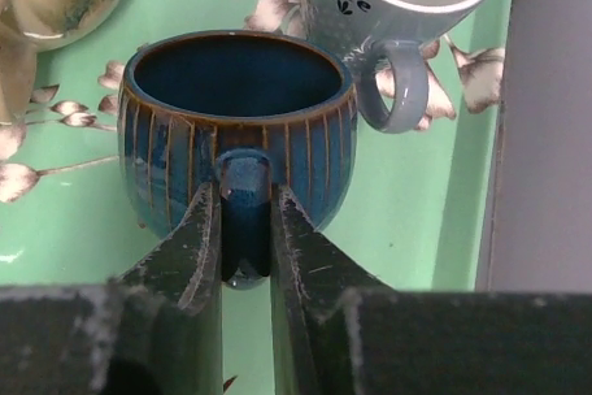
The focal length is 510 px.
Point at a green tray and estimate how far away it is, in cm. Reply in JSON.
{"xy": [60, 225], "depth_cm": 21.6}
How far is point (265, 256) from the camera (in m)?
0.130
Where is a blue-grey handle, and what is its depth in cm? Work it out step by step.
Position in the image: (404, 56)
Opposite edges: (387, 42), (398, 133)
Span in the image = sqrt((398 - 387)^2 + (133 - 42)^2) = 92 px
Actual span: about 3.4 cm
Distance from the camera = focal length * actual span / span in the image = 510 * 3.4 / 92 = 18.8 cm
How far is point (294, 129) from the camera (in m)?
0.146
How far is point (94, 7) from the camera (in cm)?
20.1
